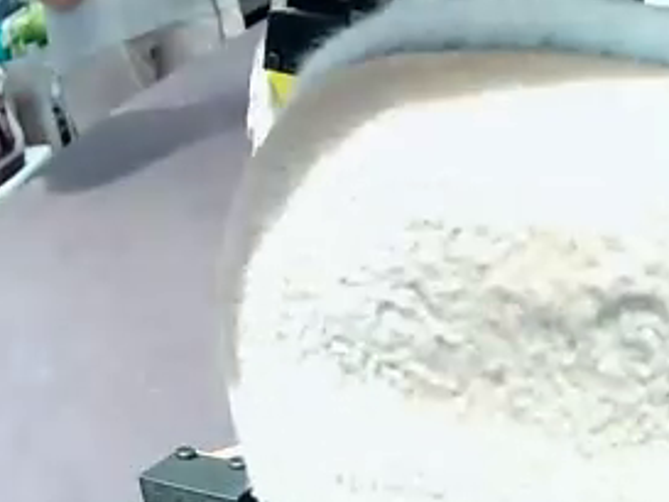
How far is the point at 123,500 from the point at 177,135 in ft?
0.952

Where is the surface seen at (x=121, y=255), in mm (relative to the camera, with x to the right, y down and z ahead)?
(-112, 3, 251)

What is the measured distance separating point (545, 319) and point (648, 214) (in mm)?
15

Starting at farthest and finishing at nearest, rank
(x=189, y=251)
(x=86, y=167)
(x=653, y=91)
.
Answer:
(x=86, y=167), (x=189, y=251), (x=653, y=91)

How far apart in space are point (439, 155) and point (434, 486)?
0.123 feet

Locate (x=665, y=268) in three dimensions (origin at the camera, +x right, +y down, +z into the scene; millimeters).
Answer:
(32, 2, 43)

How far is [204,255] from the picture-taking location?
237mm

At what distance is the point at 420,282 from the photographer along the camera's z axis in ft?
0.170

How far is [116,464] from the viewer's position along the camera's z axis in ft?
0.495

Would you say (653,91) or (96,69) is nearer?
(653,91)

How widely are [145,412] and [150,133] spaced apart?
0.281 meters

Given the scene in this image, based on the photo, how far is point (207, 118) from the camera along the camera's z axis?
1.295 feet

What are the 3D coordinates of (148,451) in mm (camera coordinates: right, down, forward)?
(-66, 63, 154)

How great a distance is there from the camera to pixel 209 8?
36.07 inches

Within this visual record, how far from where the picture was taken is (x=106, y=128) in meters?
0.430

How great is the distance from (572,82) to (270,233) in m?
0.038

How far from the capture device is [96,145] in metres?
0.397

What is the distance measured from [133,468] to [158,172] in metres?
0.217

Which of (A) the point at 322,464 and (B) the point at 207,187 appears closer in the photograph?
(A) the point at 322,464

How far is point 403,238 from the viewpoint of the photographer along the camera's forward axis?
0.052 metres

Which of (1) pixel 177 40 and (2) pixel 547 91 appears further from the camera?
(1) pixel 177 40

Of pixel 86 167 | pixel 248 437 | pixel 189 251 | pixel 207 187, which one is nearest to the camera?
pixel 248 437

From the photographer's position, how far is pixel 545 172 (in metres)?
0.047
